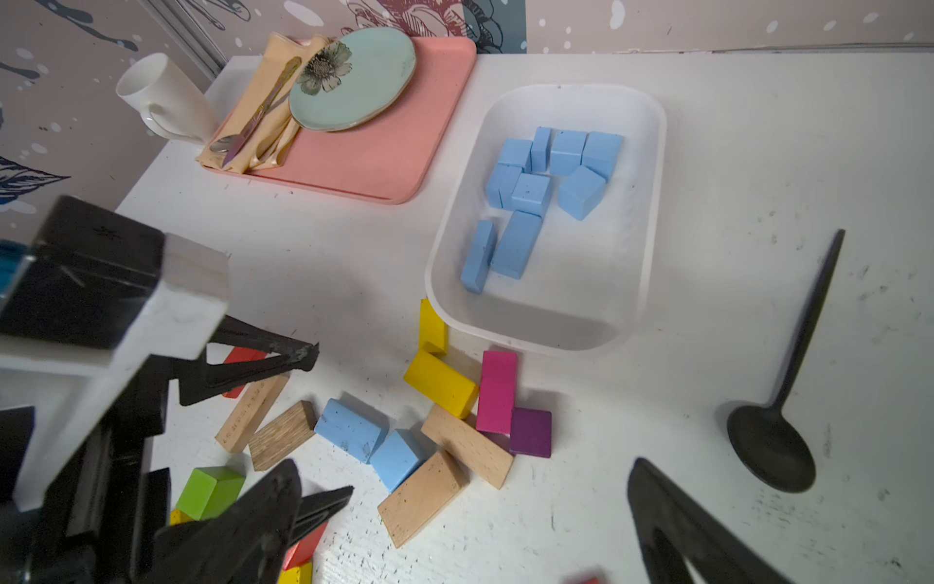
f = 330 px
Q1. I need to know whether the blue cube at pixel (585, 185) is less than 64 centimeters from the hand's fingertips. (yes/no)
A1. Yes

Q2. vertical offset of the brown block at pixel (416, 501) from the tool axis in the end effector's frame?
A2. 14.7 centimeters down

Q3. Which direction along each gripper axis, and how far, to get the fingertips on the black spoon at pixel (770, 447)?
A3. 20.0 centimeters right, 9.5 centimeters down, 8.8 centimeters forward

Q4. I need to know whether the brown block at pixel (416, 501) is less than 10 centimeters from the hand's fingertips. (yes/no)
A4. No

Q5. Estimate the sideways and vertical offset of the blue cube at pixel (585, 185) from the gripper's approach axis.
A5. 11.0 centimeters right, 3.1 centimeters up

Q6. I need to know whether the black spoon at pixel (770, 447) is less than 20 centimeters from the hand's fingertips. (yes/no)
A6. No

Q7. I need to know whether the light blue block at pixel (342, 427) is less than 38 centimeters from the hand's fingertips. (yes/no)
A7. Yes

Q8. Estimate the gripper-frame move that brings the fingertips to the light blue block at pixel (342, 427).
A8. 10.8 centimeters left, 14.1 centimeters down, 14.2 centimeters forward

